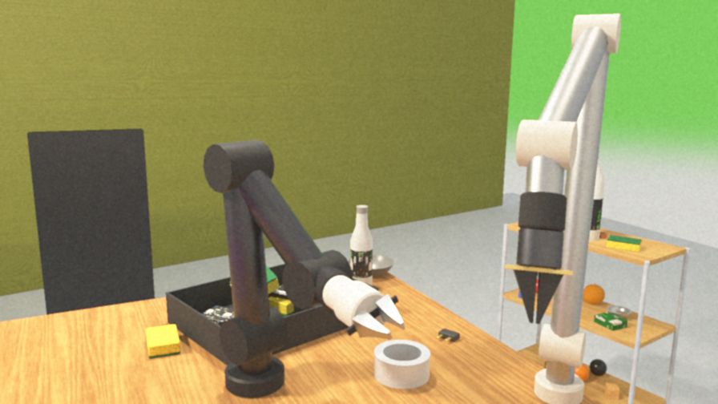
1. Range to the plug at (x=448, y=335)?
about 131.8 centimetres
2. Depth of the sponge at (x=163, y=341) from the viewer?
about 123.6 centimetres
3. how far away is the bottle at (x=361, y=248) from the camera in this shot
about 158.3 centimetres
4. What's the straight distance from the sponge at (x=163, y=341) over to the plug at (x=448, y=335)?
about 61.1 centimetres
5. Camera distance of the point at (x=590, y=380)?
about 233.6 centimetres
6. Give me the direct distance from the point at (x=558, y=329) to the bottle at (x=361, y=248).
about 64.0 centimetres
